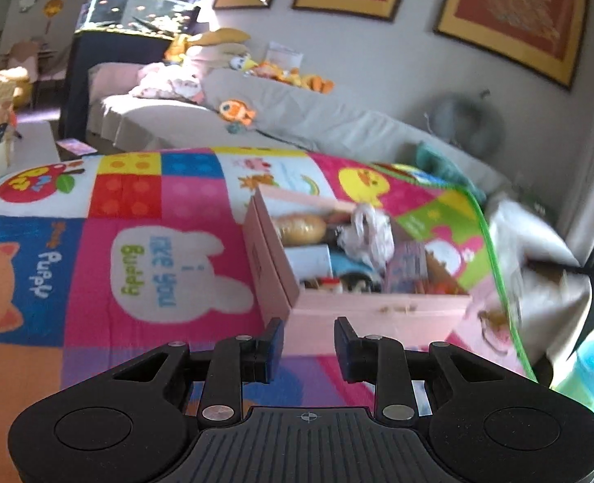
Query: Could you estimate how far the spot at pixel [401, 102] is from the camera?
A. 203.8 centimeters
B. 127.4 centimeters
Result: B. 127.4 centimeters
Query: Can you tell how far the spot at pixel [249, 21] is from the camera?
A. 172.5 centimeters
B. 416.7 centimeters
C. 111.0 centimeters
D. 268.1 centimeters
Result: A. 172.5 centimeters
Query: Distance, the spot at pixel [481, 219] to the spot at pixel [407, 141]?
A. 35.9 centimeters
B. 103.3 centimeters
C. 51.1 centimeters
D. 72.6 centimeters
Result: D. 72.6 centimeters
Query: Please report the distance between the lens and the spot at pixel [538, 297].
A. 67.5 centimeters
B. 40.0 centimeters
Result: B. 40.0 centimeters
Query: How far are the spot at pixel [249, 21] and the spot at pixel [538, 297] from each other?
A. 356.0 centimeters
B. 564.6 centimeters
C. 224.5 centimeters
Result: C. 224.5 centimeters
